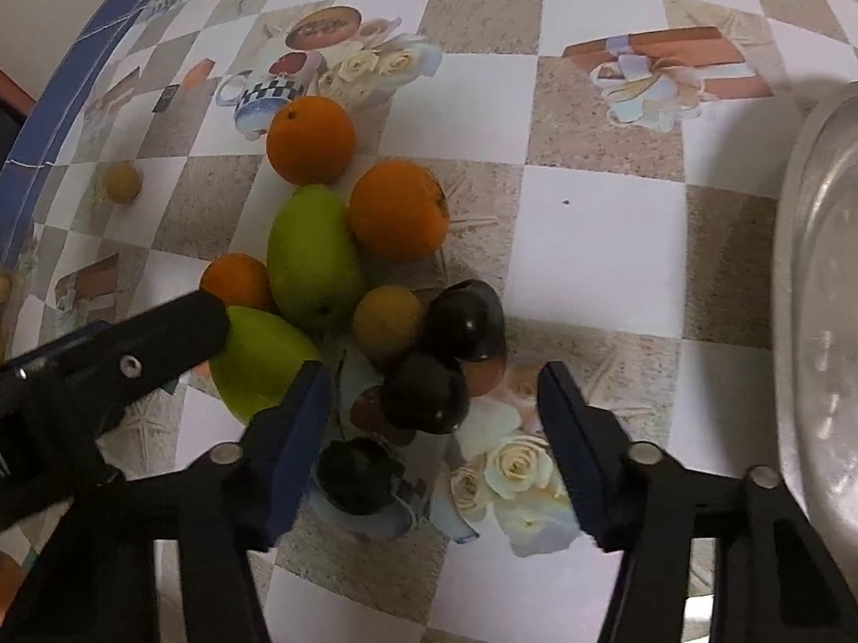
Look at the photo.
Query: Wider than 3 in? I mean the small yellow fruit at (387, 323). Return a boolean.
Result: False
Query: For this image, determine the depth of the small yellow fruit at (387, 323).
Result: ~0.140 m
